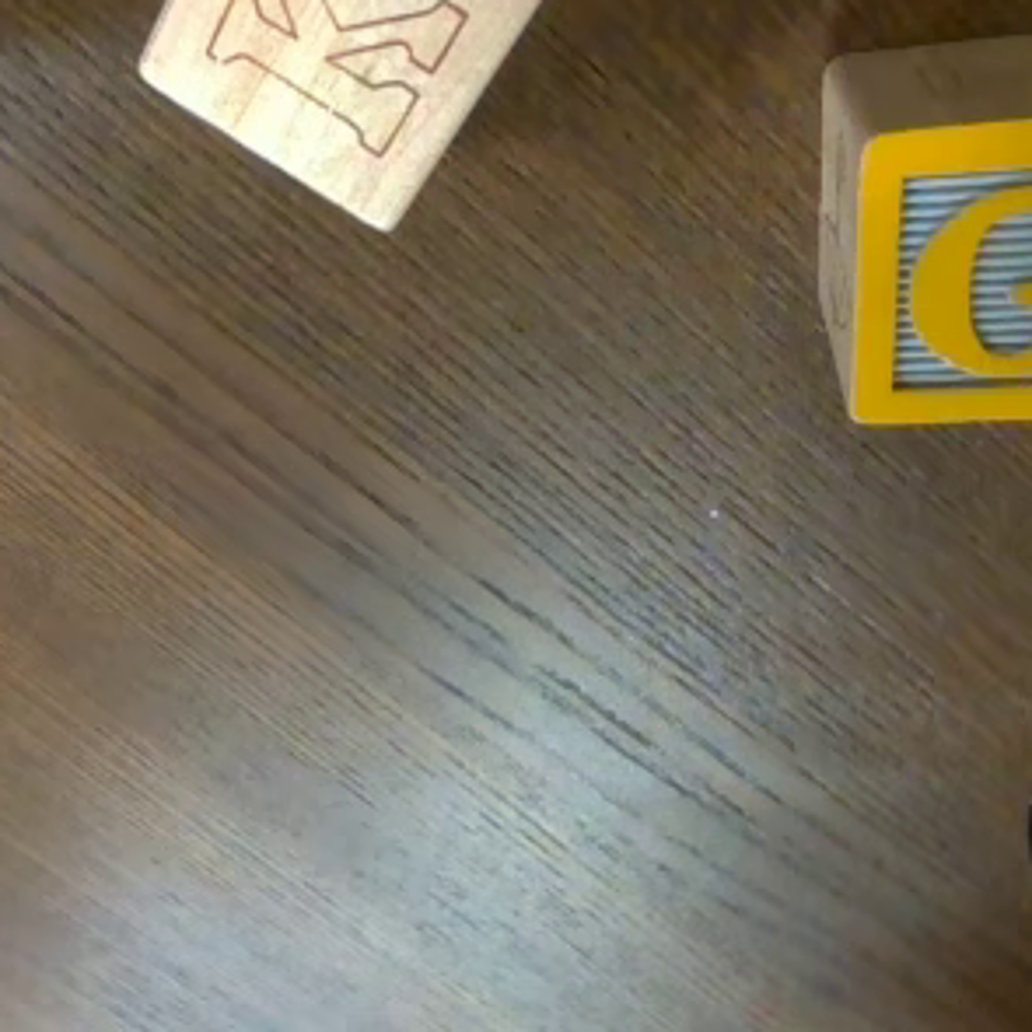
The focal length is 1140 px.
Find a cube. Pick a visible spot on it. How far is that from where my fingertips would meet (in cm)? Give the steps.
Where the fingertips would meet: at (393, 807), depth ≈ 9.5 cm
Cube: at (1026, 155), depth ≈ 10.0 cm
Forward = object depth - fingertip depth = 10.0 - 9.5 = 0.5 cm
Right of the fingertips ≈ 5.6 cm
Down from the fingertips ≈ -5.6 cm
Distance = sqrt(forward^2 + right^2 + down^2) = sqrt(0.5^2 + 5.6^2 + (-5.6)^2) = 7.9 cm
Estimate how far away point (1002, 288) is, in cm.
10.6
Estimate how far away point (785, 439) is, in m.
0.150
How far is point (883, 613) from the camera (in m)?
0.160
